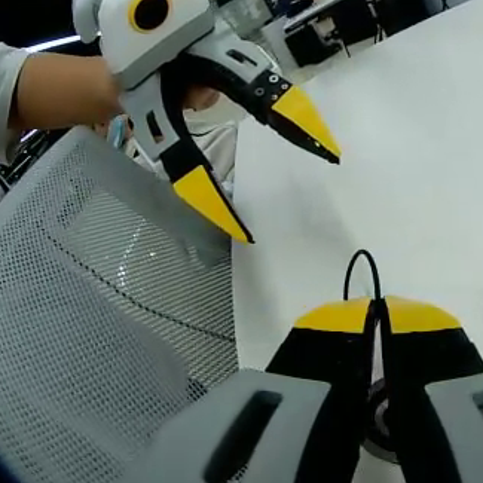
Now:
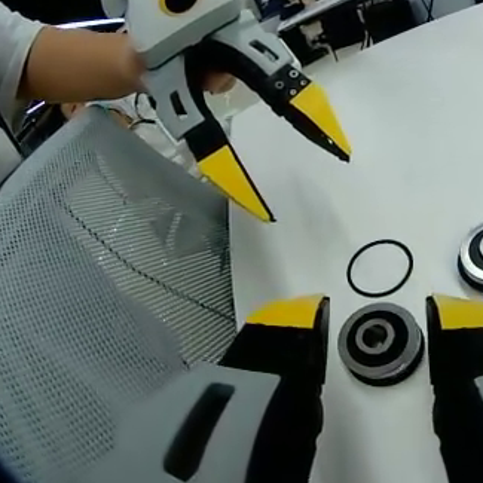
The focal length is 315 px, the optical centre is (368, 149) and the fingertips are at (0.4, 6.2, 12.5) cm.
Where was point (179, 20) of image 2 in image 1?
[151, 37]
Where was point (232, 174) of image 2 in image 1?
[207, 195]
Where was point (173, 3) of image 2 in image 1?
[143, 21]
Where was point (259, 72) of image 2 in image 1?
[238, 81]
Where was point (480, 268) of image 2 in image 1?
out of view
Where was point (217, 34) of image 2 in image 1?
[193, 48]
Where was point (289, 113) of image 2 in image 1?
[272, 120]
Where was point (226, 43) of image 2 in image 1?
[202, 56]
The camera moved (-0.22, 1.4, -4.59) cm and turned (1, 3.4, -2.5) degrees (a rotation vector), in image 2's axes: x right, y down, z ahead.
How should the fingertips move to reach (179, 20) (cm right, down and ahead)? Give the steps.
Match in image 1: (151, 37)
Lens distortion: too large to triangulate
Depth: about 15.3 cm
Right of the camera: about -11.4 cm
Down from the camera: about -7.8 cm
From the fingertips = (right, down, depth) - fingertips = (-11.4, -7.8, 15.3) - (0.4, 6.2, 12.5) = (-11.8, -14.0, 2.8) cm
Would the fingertips close on that exact spot? no
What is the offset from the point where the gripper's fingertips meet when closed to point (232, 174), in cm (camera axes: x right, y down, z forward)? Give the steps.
Match in image 1: (207, 195)
Lens distortion: too large to triangulate
Depth: about 15.3 cm
Right of the camera: about -7.1 cm
Down from the camera: about 1.3 cm
From the fingertips = (right, down, depth) - fingertips = (-7.1, 1.3, 15.3) - (0.4, 6.2, 12.5) = (-7.5, -4.9, 2.8) cm
Would the fingertips close on that exact spot? no
